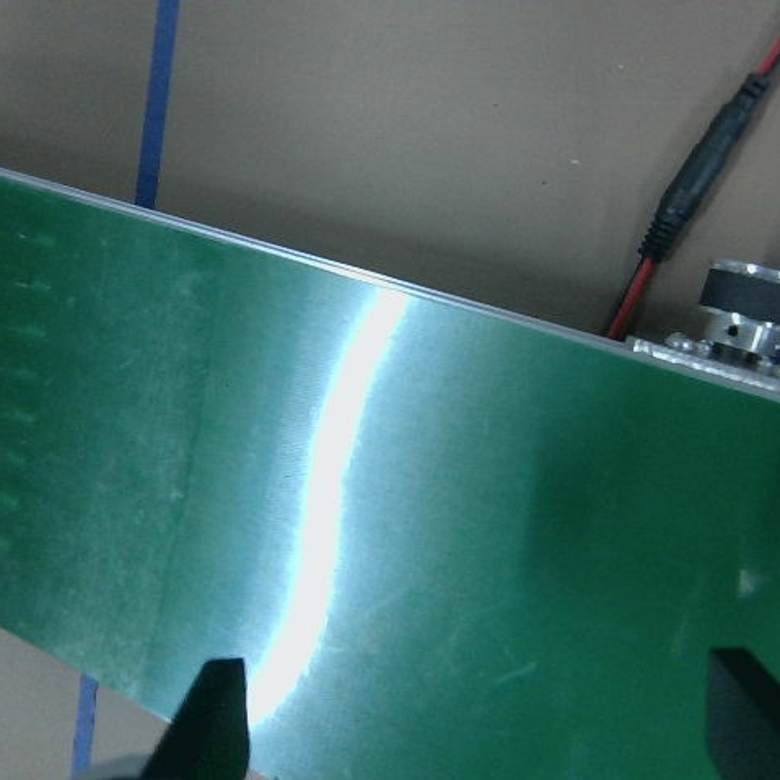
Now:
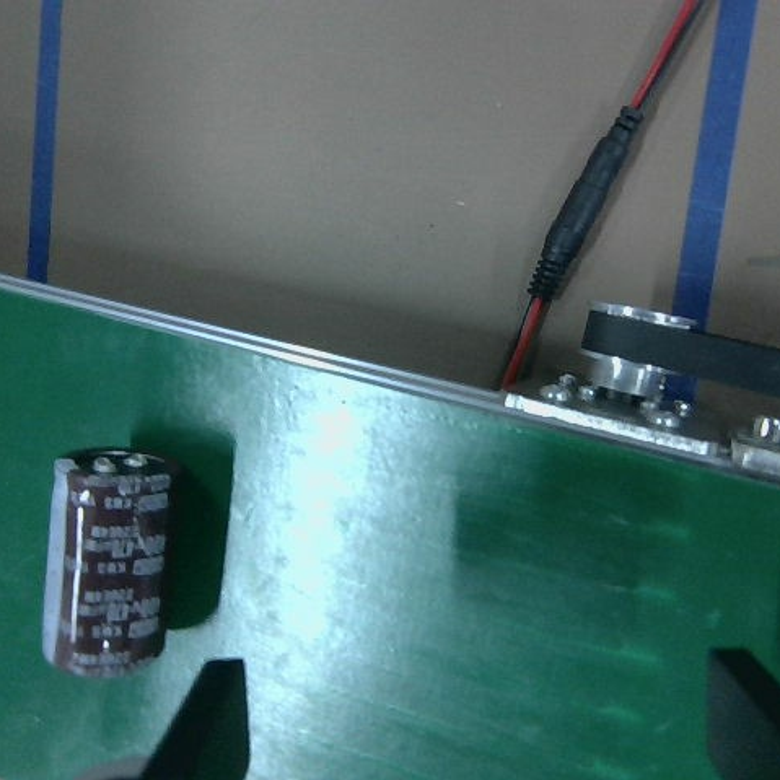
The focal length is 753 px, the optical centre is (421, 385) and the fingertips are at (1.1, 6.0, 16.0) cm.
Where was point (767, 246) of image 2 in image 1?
out of view
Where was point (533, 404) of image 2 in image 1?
[662, 352]
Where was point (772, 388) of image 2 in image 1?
out of view
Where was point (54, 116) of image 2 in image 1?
[171, 58]
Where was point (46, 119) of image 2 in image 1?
[162, 61]
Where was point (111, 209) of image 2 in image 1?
[223, 151]
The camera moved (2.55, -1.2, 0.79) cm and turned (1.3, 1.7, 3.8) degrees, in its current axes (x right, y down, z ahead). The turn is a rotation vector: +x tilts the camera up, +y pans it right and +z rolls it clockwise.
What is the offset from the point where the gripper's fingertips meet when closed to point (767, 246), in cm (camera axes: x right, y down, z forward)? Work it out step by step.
In image 1: out of view, so can't triangulate
Depth ~ 21.6 cm
Right of the camera = (x - centre x) * depth / focal length = (767 - 421) * 21.6 / 753 = 9.9 cm
Down from the camera = (y - centre y) * depth / focal length = (246 - 385) * 21.6 / 753 = -4.0 cm
Offset = (right, down, depth) - fingertips = (9.9, -4.0, 21.6) - (1.1, 6.0, 16.0) = (8.8, -10.0, 5.6) cm
Between the fingers? no
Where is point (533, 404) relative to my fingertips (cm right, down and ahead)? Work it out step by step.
In image 1: (662, 352)
Lens distortion: small
With the camera's turn undone = (662, 352) rotated by (-1.3, -1.7, -3.8) degrees = (635, 354)
Disparity in x = 635 - 533 = 102 px
Pixels from centre = 635 - 421 = 214 px
Depth = (focal length * move right - pixels from centre * move ahead) / disparity = (753 * 2.55 - 214 * 0.79) / 102 = (1920.15 - 169.06) / 102 = 1751.09 / 102 = 17.2 cm
Right of the camera = (x - centre x) * depth / focal length = (533 - 421) * 17.2 / 753 = 2.6 cm
Down from the camera = (y - centre y) * depth / focal length = (404 - 385) * 17.2 / 753 = 0.4 cm
Offset = (right, down, depth) - fingertips = (2.6, 0.4, 17.2) - (1.1, 6.0, 16.0) = (1.5, -5.6, 1.2) cm
Between the fingers? no
